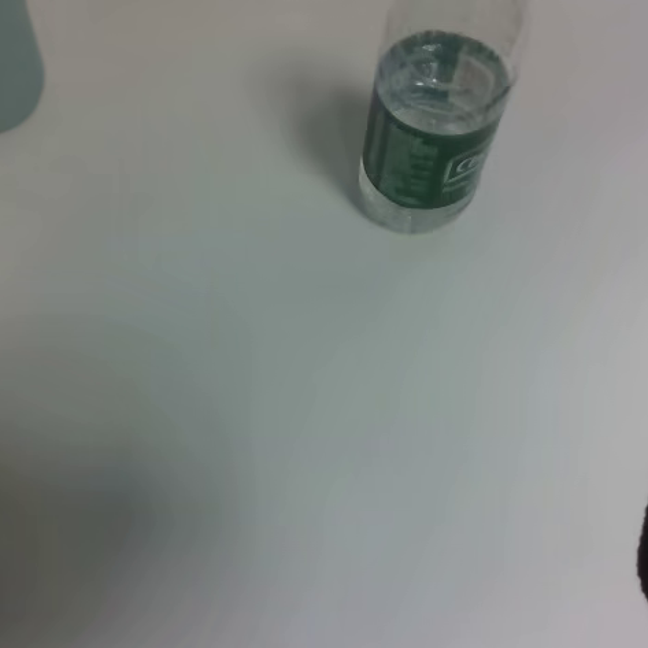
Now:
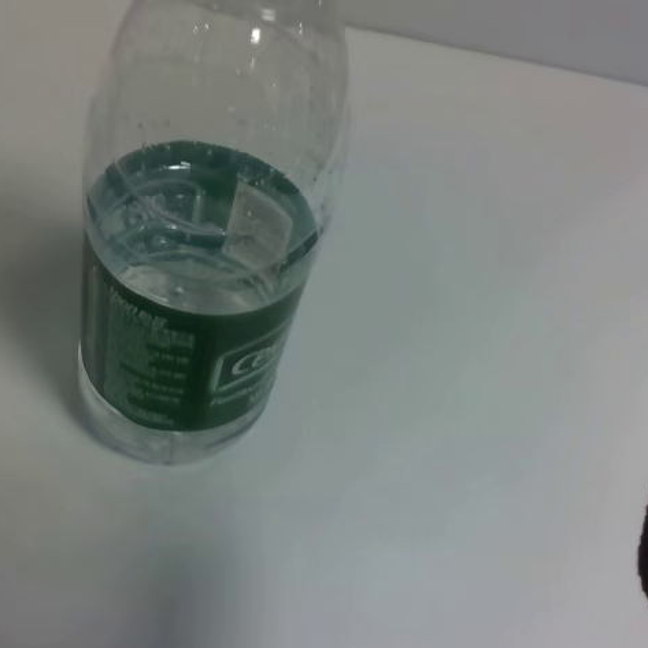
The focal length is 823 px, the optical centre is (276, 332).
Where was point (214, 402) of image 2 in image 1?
[445, 189]
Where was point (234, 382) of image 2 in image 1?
[457, 177]
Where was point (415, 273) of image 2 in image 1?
[586, 105]
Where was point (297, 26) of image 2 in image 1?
out of view
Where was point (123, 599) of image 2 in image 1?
[391, 301]
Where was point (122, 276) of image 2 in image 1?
[397, 113]
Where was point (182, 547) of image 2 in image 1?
[422, 277]
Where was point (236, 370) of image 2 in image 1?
[459, 169]
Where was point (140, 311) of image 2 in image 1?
[408, 134]
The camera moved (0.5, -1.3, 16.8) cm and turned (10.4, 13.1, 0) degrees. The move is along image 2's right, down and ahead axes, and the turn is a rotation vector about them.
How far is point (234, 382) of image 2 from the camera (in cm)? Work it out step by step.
In image 1: (457, 177)
Lens distortion: small
Corrected for the turn = (457, 177) rotated by (-10.4, -13.1, 0) degrees = (264, 331)
Shift in y = 331 − 382 = -51 px
Pixels from centre = 331 − 332 = -1 px
Depth = (focal length × move down − pixels from centre × move ahead) / shift = (823 × (-1.3) − (-1) × 16.8) / (-51) = (-1069.9 − (-16.8)) / (-51) = -1053.1 / (-51) = 20.6 cm
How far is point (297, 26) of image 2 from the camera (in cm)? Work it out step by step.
In image 1: out of view, so can't triangulate
Depth by eye ≈ 42.3 cm
